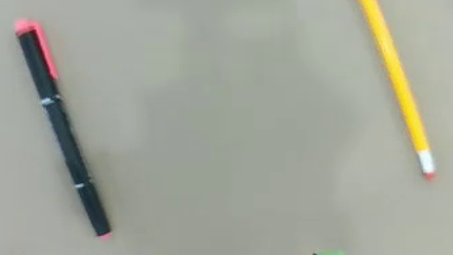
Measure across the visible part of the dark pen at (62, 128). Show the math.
Real size ≈ 13.3 cm
Edges: (25, 21), (99, 235)
Apparent size = √((99 - 25)² + (235 - 21)²) = 226 px
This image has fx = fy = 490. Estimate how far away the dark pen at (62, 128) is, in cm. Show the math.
Distance from the camera = focal length × real size / apparent size = 490 × 13.3 / 226 = 28.8 cm
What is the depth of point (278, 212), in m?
0.279
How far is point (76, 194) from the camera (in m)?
0.291
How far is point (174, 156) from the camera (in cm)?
28.1
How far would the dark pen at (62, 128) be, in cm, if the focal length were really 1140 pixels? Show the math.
Distance from the camera = focal length × real size / apparent size = 1140 × 13.3 / 226 = 67.1 cm
